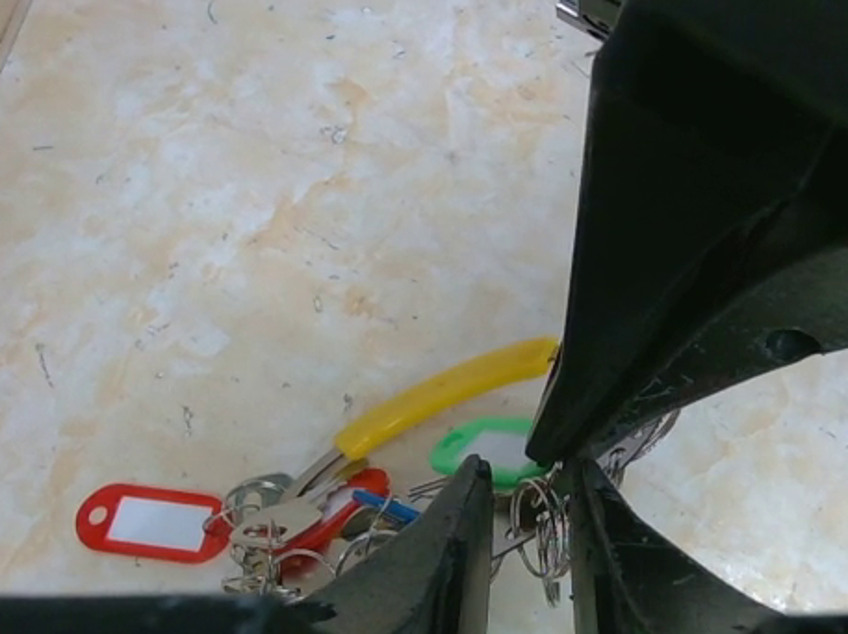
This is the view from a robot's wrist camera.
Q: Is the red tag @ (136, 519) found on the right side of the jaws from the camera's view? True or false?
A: false
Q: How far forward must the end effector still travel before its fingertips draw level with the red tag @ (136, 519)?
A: 0.029 metres
